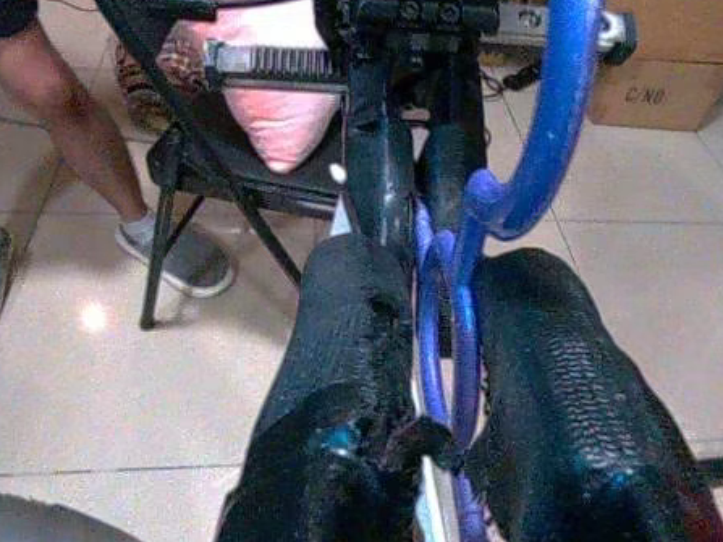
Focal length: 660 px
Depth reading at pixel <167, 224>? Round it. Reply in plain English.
The distance from the camera to pixel <167, 224> is 100 centimeters.
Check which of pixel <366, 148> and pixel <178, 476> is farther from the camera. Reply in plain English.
Given pixel <366, 148> and pixel <178, 476>, the farther one from the lens is pixel <178, 476>.
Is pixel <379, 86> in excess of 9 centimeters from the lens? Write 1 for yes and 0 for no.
1
